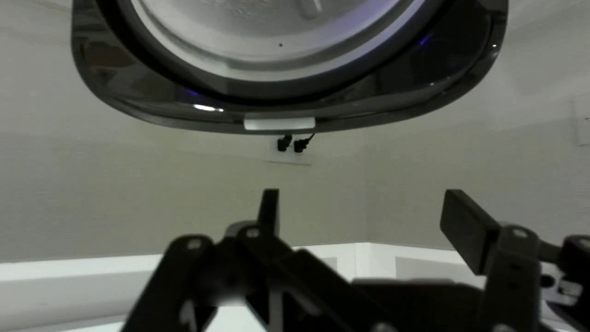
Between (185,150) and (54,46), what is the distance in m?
0.240

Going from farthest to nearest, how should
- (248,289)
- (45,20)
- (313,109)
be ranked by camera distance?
1. (45,20)
2. (313,109)
3. (248,289)

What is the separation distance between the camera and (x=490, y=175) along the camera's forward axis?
57.9cm

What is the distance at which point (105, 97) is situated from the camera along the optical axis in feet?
0.601

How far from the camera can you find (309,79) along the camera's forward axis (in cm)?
17.2

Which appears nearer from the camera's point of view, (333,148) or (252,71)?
(252,71)

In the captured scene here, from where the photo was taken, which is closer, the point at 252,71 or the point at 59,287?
the point at 252,71

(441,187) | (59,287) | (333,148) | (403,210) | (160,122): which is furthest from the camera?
(333,148)

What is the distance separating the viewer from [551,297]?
0.115 meters

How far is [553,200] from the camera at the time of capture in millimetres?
504

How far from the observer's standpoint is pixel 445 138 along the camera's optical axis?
0.652 metres

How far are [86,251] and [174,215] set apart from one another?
0.439ft

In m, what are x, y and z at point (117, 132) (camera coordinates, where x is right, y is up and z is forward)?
(-0.285, 0.055, 0.537)

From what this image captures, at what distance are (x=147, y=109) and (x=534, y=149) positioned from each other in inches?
22.52

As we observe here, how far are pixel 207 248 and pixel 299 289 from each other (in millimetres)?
38

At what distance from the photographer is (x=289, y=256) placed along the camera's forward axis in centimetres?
9.7

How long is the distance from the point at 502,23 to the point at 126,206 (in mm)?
539

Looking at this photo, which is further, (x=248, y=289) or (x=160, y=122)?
(x=160, y=122)

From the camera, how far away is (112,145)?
0.531m

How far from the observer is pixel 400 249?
34.2 cm

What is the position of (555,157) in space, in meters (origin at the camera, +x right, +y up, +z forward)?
(0.387, 0.015, 0.508)

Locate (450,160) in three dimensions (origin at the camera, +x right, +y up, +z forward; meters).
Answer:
(0.288, 0.012, 0.639)
